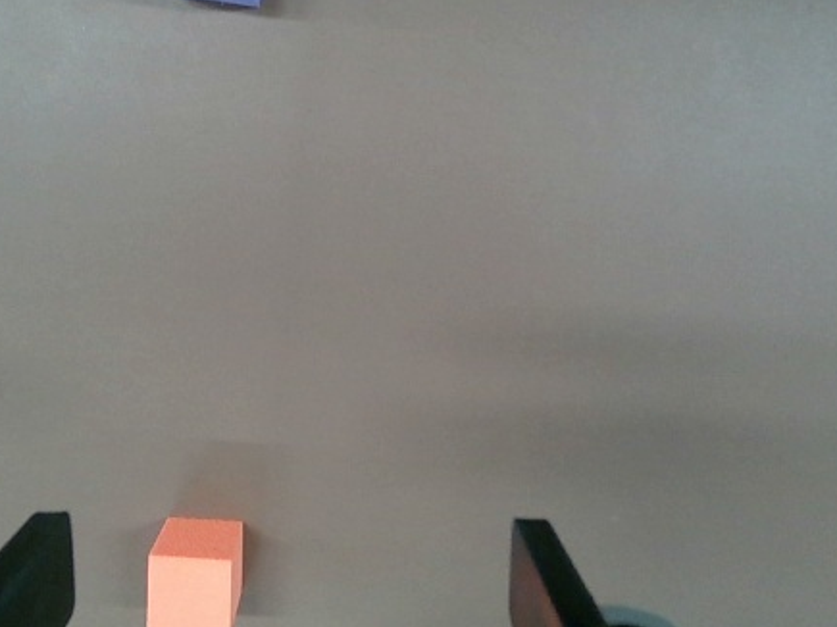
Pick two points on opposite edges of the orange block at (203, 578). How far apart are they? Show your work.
Actual span ≈ 6.5 cm
Edges: (148, 576), (240, 580)
Span in the image = √((240 − 148)² + (580 − 576)²) = 92 px
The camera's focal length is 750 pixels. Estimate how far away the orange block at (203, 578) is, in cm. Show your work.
Distance = focal length × actual span ÷ span in the image = 750 × 6.5 ÷ 92 = 53.0 cm
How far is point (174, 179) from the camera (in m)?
0.536
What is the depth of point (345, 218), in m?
0.542
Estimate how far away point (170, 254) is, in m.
0.545
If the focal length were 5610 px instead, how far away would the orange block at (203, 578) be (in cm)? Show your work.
Distance = focal length × actual span ÷ span in the image = 5610 × 6.5 ÷ 92 = 396.4 cm
